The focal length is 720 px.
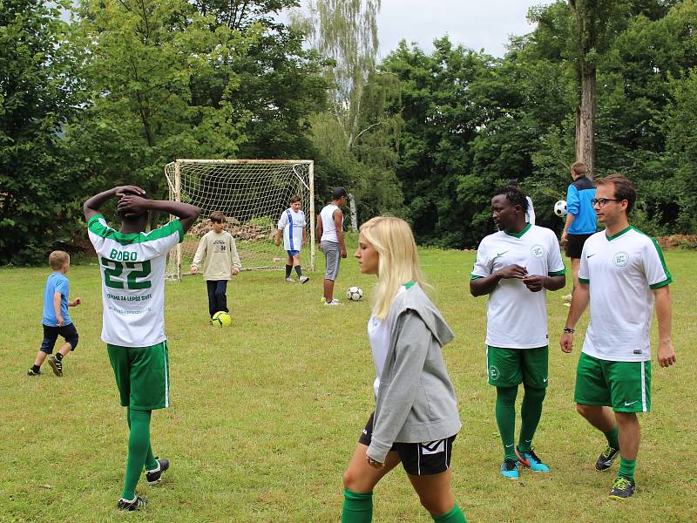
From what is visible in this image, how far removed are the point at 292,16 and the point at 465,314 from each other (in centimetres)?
2933

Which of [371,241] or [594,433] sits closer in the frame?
[371,241]

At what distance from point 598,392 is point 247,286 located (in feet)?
37.2

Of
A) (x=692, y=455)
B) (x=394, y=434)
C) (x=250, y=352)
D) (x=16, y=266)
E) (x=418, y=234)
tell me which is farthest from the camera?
(x=418, y=234)

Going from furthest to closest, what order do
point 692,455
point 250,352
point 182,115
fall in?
1. point 182,115
2. point 250,352
3. point 692,455

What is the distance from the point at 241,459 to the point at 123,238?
6.52 feet

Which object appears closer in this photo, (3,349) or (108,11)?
(3,349)

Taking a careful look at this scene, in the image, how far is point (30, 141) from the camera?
21.1m

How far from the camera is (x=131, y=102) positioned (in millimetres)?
24078

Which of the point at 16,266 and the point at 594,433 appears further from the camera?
the point at 16,266

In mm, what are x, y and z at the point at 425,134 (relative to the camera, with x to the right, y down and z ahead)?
(4848, -7970, 45344)

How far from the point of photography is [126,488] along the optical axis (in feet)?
14.8

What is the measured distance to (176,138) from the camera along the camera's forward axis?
23562mm

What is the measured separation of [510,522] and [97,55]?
23208mm

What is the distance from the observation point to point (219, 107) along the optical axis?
1326 inches

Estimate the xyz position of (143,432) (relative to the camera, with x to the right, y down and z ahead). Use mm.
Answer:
(-1277, 1065, 4488)

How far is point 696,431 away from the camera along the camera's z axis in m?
5.91

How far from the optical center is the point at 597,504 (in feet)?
15.0

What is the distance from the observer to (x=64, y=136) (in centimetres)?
2219

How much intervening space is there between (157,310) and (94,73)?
825 inches

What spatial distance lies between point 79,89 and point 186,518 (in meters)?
20.3

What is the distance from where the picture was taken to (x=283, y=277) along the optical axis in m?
17.2

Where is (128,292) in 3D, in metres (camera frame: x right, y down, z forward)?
(-1.38, 0.19, 4.54)
